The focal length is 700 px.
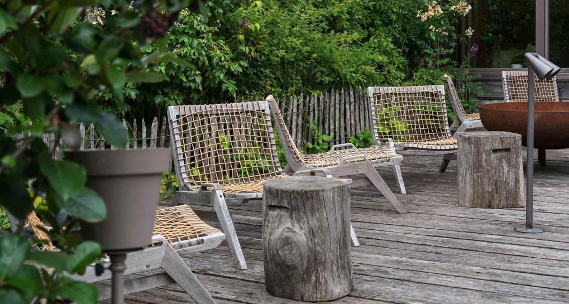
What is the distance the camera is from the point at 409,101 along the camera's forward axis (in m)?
6.44

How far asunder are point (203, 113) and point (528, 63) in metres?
2.02

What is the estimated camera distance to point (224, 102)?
6.52 metres

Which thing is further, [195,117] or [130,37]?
[195,117]

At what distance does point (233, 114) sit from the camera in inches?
188

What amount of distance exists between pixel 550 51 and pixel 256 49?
5000 millimetres

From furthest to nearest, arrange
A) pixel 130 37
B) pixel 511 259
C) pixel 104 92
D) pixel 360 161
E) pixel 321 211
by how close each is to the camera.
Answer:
pixel 104 92
pixel 360 161
pixel 511 259
pixel 321 211
pixel 130 37

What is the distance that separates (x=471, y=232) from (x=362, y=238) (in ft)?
2.29

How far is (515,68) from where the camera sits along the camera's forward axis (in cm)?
987

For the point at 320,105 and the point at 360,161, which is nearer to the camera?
the point at 360,161

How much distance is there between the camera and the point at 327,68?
772 cm

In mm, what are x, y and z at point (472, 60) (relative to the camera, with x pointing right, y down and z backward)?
(2737, -1336, -10199)

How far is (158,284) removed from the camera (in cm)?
269

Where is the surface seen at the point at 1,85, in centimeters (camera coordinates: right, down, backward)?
(-193, -46, -474)

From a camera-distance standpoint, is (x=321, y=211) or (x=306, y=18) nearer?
(x=321, y=211)

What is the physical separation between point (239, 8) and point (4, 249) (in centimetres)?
545

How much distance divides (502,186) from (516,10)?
18.3 ft

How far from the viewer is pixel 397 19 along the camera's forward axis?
9.16 meters

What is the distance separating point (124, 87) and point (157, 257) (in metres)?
3.35

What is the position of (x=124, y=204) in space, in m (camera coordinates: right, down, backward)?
(-0.36, 0.12, -1.56)

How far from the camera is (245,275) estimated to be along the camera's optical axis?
350cm

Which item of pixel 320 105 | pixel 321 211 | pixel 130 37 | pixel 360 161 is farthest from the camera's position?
pixel 320 105

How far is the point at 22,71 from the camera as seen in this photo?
1104mm
